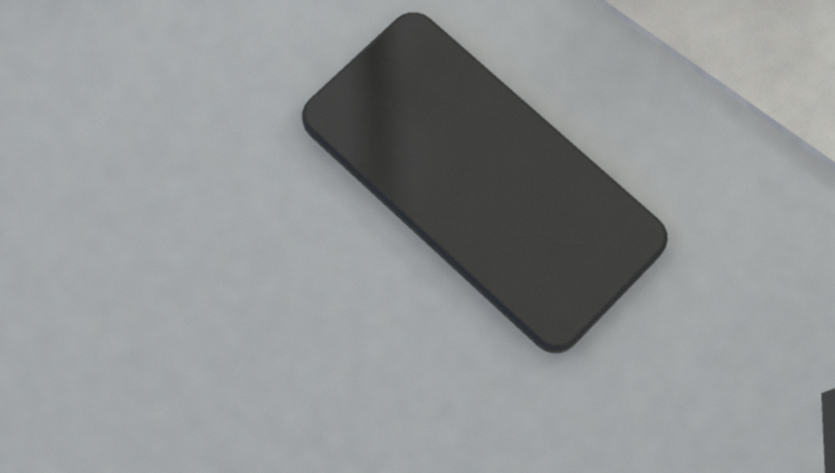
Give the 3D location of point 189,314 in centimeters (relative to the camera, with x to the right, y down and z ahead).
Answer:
(-9.5, 3.3, 63.4)

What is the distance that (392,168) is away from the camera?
64.7cm

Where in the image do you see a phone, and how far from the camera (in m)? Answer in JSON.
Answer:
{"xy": [485, 181], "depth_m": 0.645}

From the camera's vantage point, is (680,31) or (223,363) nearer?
(223,363)

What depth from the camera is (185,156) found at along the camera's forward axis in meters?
0.656

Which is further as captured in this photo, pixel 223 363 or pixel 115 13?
pixel 115 13

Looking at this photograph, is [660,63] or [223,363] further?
[660,63]

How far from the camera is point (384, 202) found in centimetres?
64.5

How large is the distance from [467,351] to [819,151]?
175 millimetres

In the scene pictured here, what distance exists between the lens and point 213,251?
643 mm

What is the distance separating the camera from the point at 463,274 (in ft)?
2.083

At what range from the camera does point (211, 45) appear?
2.208 ft

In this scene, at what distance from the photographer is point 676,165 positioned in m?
0.657

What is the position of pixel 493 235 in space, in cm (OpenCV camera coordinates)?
(3.2, -0.1, 63.8)

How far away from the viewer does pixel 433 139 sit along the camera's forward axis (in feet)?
2.136

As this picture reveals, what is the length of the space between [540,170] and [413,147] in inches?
2.16

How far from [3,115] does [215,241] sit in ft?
0.362

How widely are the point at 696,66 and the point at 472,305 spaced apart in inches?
5.75
